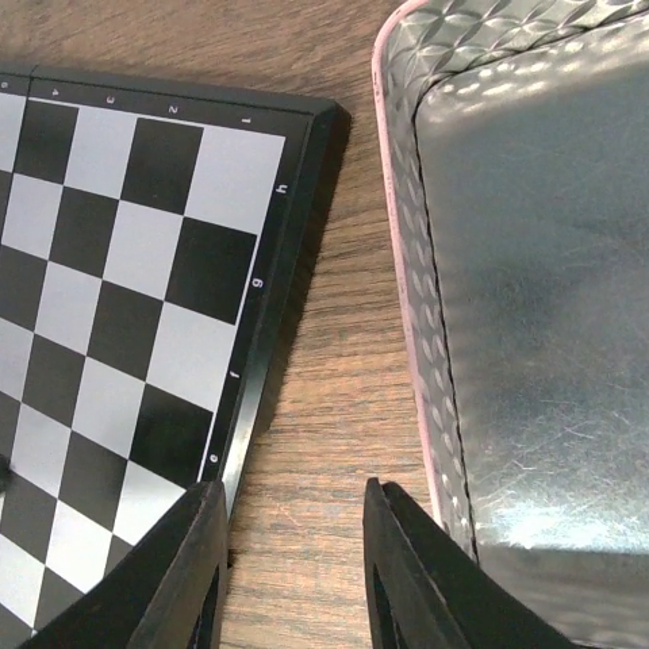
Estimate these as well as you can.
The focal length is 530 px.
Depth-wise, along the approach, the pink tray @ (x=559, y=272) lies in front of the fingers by 7 cm.
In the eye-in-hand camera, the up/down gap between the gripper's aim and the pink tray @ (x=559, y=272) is 2 cm up.
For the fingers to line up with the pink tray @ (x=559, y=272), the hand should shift 8 cm to the right.
